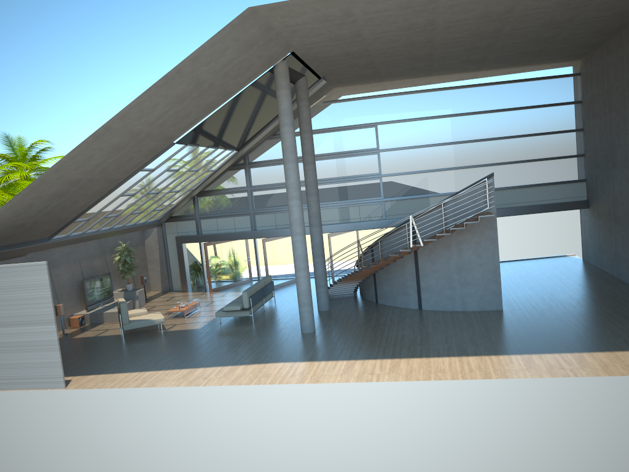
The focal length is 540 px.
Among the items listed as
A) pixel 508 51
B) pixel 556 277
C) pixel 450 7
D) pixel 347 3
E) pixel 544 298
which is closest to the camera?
pixel 347 3

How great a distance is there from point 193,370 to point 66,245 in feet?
23.4

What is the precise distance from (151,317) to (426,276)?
26.3ft

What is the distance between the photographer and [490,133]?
19364 mm

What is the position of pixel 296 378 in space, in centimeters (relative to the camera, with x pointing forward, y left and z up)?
(1085, 35, -284)

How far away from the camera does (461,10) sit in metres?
11.5

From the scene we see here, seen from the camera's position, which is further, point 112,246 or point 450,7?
point 112,246

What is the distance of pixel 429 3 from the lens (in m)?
10.8

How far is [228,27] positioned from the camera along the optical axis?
1019cm

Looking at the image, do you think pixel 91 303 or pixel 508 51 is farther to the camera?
pixel 91 303

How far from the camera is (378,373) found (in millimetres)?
10663

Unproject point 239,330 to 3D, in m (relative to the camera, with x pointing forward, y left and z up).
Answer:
(15.04, 2.08, -2.62)

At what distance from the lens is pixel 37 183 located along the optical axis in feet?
37.5

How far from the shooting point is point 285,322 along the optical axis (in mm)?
15466

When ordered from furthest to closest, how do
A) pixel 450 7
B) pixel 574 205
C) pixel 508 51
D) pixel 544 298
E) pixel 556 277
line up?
pixel 574 205
pixel 556 277
pixel 508 51
pixel 544 298
pixel 450 7

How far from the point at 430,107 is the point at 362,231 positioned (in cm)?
2127

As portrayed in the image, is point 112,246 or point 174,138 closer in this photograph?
point 174,138

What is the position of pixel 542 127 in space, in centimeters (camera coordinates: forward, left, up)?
(1931, -807, 384)

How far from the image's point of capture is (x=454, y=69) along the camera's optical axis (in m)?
18.2

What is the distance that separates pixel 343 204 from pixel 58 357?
11.2m

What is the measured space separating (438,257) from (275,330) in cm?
483

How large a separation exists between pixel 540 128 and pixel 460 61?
459cm

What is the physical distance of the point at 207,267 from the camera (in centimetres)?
2120
